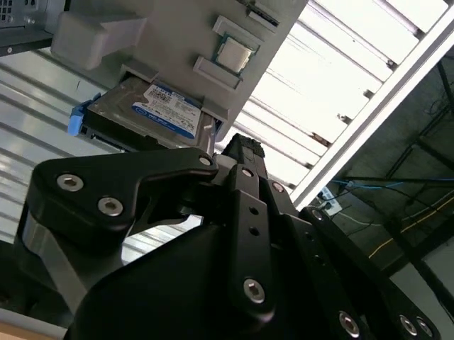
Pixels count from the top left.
- How much is the width of the small square silvery chip at 234,54? No need to be exact. Spell it out.
- three centimetres
